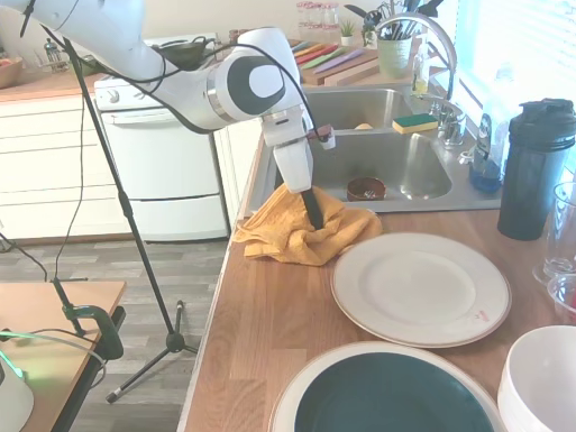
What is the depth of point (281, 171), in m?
0.683
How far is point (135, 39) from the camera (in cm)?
54.3
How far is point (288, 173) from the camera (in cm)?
68.2
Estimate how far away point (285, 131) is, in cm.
67.5
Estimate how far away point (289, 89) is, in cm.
70.1
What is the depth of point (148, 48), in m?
0.643
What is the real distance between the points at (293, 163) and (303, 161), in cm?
1.6
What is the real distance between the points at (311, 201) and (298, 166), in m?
0.117
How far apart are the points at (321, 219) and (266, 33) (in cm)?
32.7
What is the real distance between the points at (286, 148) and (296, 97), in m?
0.095
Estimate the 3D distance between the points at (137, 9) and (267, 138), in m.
0.259
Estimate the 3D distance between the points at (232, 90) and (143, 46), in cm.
14.5
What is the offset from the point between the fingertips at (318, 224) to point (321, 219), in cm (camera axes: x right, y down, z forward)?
0.4, -1.1, -1.5
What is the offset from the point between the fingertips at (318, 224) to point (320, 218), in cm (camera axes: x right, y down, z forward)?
0.2, -1.3, -1.6
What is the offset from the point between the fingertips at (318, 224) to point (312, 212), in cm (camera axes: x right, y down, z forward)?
-1.2, -2.3, -2.0
